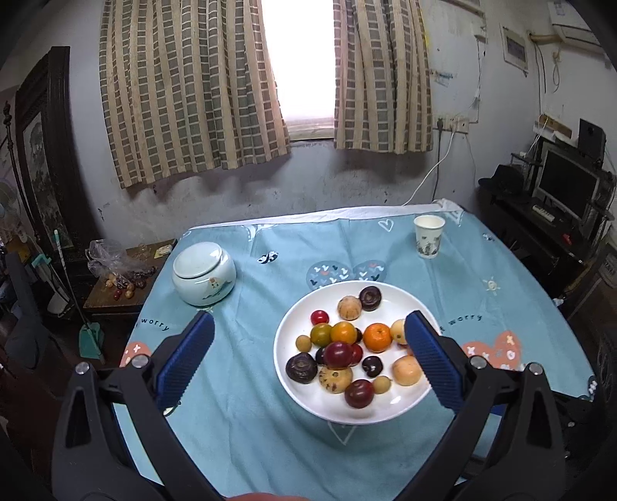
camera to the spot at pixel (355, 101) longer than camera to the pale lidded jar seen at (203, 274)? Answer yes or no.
yes

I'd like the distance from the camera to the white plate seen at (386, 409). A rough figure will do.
about 10 inches

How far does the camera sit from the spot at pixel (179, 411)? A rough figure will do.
about 10 inches

